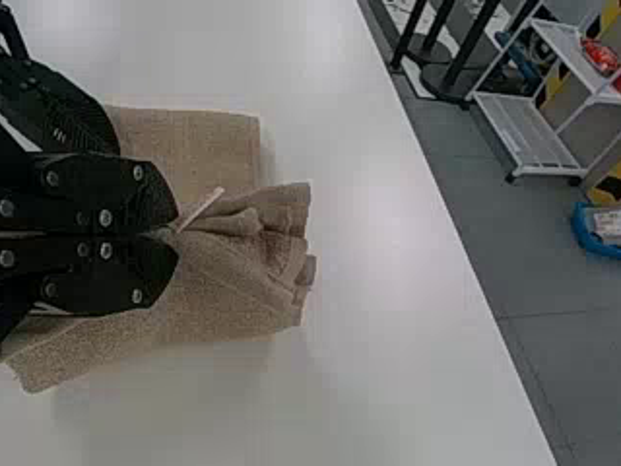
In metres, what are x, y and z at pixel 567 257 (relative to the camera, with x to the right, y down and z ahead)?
(1.052, 0.099, 1.689)

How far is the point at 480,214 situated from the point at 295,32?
1324 millimetres

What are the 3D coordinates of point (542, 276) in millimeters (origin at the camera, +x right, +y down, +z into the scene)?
(889, 167, 1587)

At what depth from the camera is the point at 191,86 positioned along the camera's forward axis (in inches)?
19.57

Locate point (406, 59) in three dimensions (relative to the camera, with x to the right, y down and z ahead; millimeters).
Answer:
(537, -972, 2331)

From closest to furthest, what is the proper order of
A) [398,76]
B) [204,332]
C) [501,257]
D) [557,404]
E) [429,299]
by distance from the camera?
[204,332] < [429,299] < [557,404] < [501,257] < [398,76]

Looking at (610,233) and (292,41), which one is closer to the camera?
(292,41)

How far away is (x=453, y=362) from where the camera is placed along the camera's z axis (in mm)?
358

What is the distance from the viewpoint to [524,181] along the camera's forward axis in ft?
6.311

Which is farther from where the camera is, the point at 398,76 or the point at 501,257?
the point at 398,76

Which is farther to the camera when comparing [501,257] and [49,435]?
[501,257]

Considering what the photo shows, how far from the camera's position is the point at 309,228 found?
412 mm

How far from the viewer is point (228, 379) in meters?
0.311

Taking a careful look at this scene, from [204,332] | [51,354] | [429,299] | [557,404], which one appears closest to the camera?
[51,354]

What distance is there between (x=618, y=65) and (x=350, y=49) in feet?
5.297

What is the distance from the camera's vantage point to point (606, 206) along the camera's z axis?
177.1 centimetres

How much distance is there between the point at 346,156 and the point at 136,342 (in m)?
0.298

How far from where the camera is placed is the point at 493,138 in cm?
207.2

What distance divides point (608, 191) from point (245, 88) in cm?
199.6

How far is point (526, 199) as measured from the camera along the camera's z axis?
1.849m

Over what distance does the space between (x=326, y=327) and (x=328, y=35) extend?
47.1 centimetres

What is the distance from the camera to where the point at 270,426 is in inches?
11.73

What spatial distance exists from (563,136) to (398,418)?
7.176 feet
